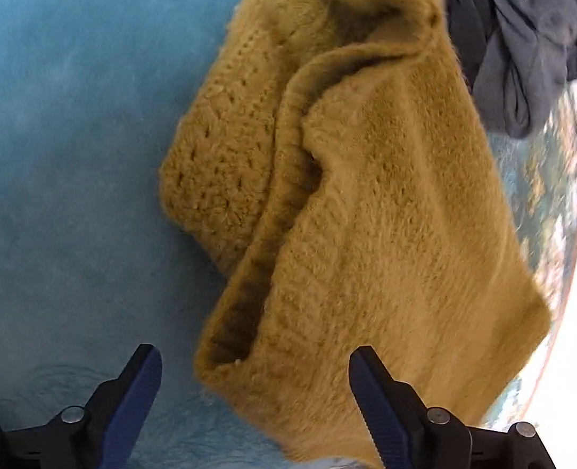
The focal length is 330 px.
**Question:** Between pixel (487, 27) and pixel (11, 138), which is nearer the lens?
**Answer:** Pixel (11, 138).

**Question:** Between pixel (192, 172) and pixel (179, 296), which is nearer the lens?
**Answer:** Pixel (192, 172).

**Question:** What's the z-distance of pixel (33, 271) from the camera in millimetres?
**Answer:** 112 mm.

